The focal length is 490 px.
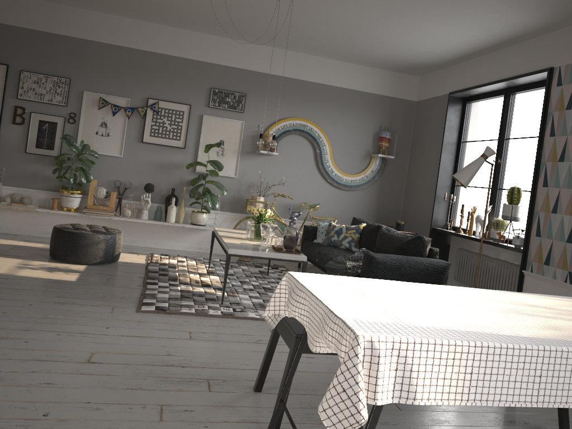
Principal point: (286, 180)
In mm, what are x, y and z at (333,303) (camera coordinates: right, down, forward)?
(160, 409, 1654)

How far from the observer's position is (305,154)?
7.20 m

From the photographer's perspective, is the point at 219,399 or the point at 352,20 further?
the point at 352,20

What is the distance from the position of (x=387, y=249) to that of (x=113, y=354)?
3.17 meters

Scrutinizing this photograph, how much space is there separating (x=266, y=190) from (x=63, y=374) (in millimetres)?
4666

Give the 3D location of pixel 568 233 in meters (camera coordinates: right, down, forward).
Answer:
(2.54, 0.48, 4.45)

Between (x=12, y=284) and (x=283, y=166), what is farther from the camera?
(x=283, y=166)

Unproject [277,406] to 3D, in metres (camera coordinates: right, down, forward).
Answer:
(-0.04, 0.94, 2.07)

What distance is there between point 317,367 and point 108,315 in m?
1.58

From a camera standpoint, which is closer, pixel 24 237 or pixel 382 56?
pixel 24 237

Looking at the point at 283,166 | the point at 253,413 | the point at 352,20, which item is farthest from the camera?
the point at 283,166

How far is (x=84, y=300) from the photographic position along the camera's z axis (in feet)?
12.9

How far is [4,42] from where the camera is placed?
20.4ft

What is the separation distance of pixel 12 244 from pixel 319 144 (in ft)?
13.5

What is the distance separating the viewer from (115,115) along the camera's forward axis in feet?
21.5

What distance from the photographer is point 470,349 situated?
4.61 ft

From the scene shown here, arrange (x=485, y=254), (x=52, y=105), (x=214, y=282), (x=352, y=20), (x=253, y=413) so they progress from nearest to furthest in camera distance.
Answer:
(x=253, y=413), (x=214, y=282), (x=352, y=20), (x=485, y=254), (x=52, y=105)

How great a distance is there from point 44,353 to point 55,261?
2.50 m

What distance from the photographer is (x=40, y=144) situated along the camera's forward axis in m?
6.35

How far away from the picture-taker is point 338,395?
1.29 m

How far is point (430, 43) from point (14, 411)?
212 inches

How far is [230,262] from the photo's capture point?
6.30m

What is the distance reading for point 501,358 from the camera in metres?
1.43
